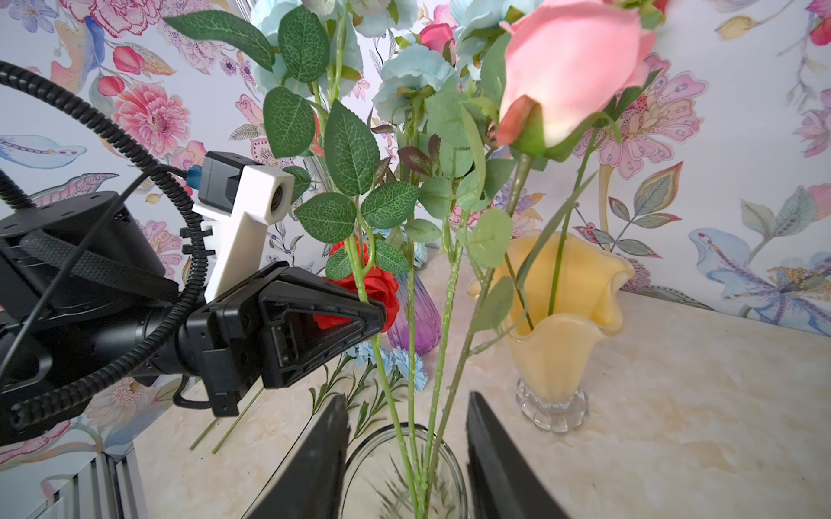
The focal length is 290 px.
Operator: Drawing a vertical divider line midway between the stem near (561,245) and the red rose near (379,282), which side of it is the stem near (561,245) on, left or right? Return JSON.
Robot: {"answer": "right"}
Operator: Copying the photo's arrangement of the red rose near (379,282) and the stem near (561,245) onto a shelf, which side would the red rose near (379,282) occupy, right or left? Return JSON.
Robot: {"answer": "left"}
